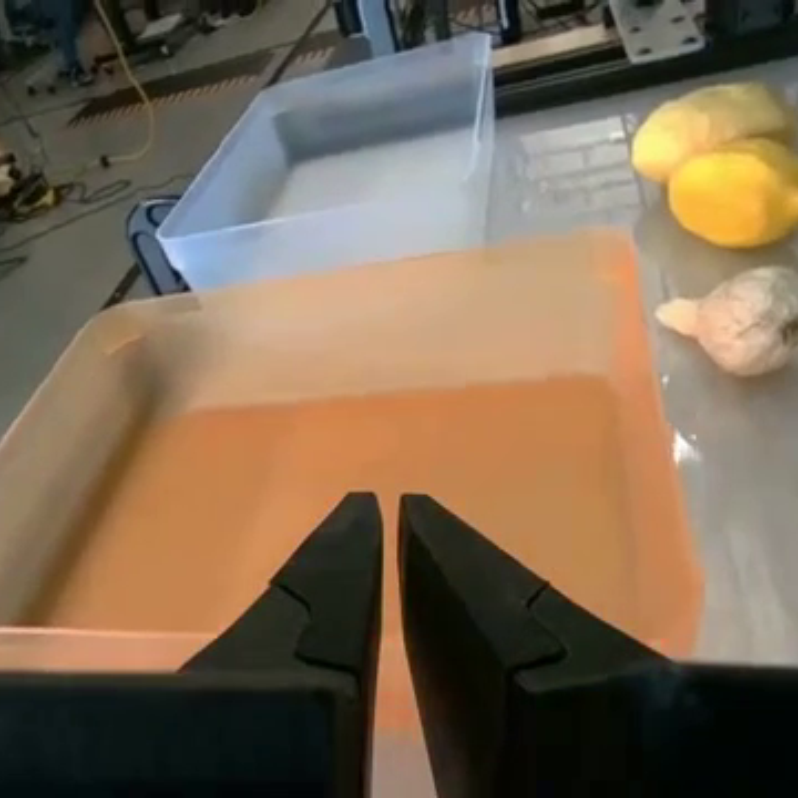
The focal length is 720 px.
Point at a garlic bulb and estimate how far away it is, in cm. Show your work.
Pixel: (750, 322)
Opposite edges: (724, 282), (760, 373)
Apparent size = sqrt((760 - 724)^2 + (373 - 282)^2) = 98 px
Physical size: about 3.8 cm
Distance = focal length * physical size / apparent size = 720 * 3.8 / 98 = 27.9 cm
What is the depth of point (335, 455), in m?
0.327
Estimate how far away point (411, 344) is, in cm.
33.2
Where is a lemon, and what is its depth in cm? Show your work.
Pixel: (739, 187)
Opposite edges: (741, 142), (741, 247)
Apparent size = 247 - 142 = 105 px
Physical size: about 4.8 cm
Distance = focal length * physical size / apparent size = 720 * 4.8 / 105 = 32.9 cm
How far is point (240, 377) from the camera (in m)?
0.369
